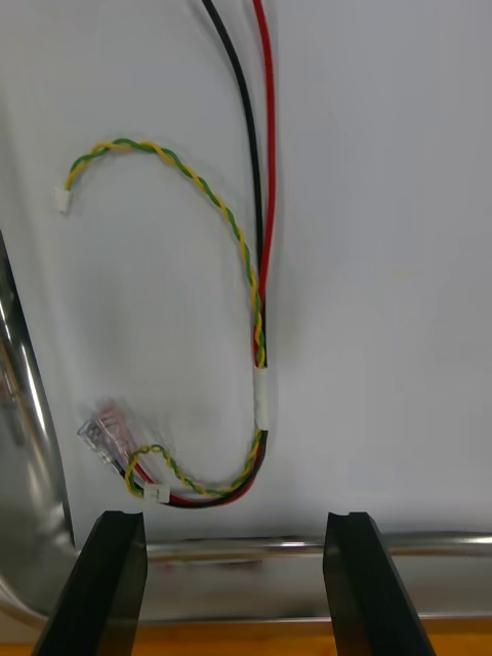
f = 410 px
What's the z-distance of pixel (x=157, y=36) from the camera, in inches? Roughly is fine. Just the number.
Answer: 4
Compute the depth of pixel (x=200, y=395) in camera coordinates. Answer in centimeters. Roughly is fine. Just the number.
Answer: 14
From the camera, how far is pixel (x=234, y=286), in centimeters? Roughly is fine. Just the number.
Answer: 12
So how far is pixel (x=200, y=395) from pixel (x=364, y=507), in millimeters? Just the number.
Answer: 80
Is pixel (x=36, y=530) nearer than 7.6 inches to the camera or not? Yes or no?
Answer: Yes.
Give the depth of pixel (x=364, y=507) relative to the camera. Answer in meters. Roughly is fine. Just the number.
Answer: 0.16
